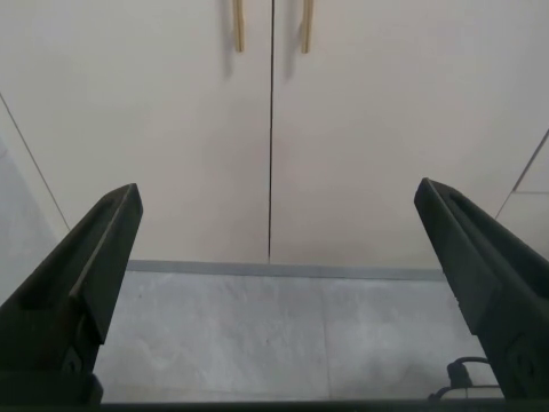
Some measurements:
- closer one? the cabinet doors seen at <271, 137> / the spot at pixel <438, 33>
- The spot at pixel <438, 33> is nearer.
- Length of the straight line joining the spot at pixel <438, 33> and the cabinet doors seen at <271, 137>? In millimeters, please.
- My estimate is 248 mm.
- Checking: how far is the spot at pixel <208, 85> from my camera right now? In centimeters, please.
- 49.5 cm or so.
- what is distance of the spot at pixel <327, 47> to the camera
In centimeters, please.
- Looks like 46.5 cm.
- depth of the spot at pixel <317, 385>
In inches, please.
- It's roughly 27.0 in from the lens.
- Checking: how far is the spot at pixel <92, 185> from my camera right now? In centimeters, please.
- The spot at pixel <92, 185> sits about 61.2 cm away.
